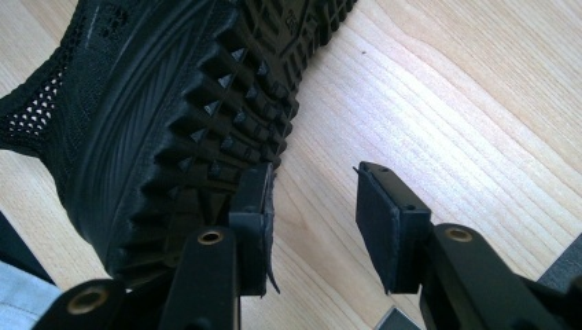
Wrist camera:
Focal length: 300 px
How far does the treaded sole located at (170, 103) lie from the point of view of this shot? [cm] About 8.3 cm from the camera.
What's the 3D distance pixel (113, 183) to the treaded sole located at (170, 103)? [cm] Estimated: 2.9 cm.
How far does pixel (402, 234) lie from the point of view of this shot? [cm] About 7.3 cm.
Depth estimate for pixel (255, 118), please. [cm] Approximately 12.3 cm.
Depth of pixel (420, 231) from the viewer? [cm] 7.3 cm from the camera.
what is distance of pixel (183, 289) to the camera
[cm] 5.3 cm.
